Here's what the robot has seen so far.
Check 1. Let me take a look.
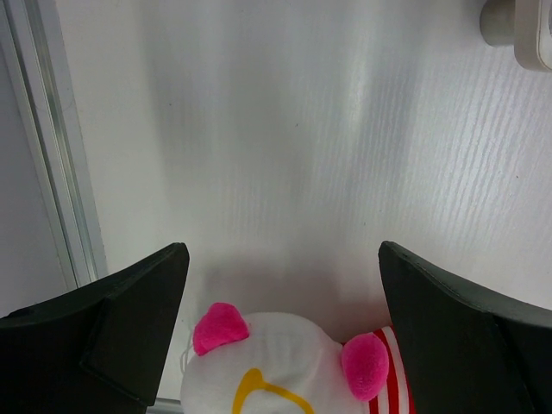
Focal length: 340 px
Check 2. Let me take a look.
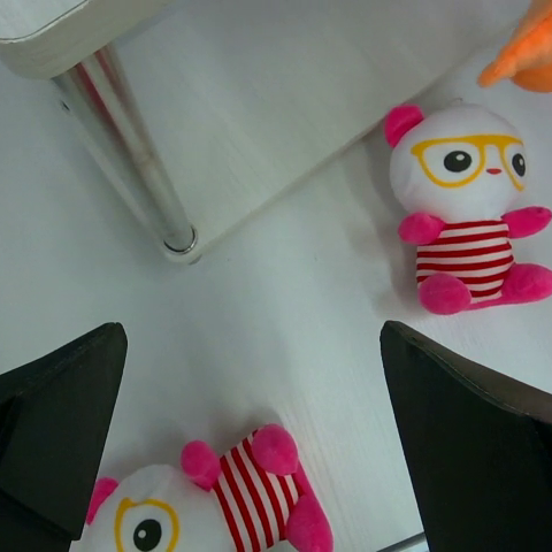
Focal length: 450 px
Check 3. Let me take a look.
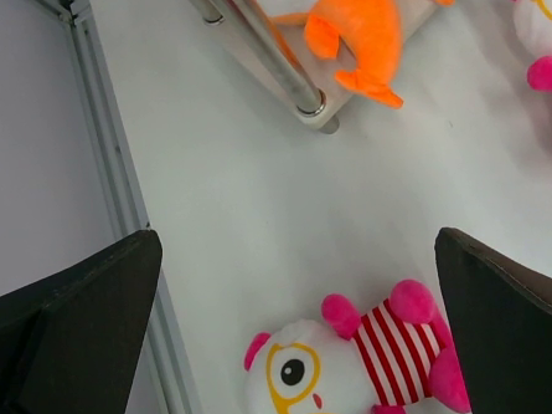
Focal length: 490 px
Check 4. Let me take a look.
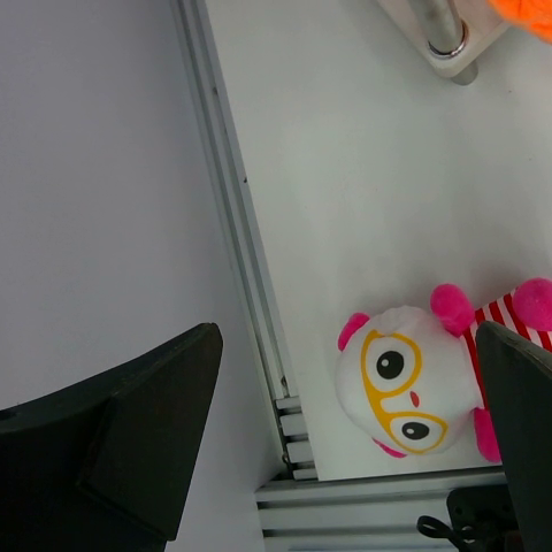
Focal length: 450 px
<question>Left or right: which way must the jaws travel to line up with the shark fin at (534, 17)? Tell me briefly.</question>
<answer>Right, I think.</answer>
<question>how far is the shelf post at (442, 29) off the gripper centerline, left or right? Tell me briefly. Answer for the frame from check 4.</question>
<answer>0.062 meters to the right or so.</answer>
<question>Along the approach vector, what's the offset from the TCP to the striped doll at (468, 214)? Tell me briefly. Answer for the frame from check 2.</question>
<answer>Around 0.209 meters to go.</answer>
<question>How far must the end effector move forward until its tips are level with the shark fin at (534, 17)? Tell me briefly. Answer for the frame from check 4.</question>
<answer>About 0.218 meters.</answer>
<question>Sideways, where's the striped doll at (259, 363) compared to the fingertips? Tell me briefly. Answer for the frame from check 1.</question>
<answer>Looks like 0.012 meters to the left.</answer>
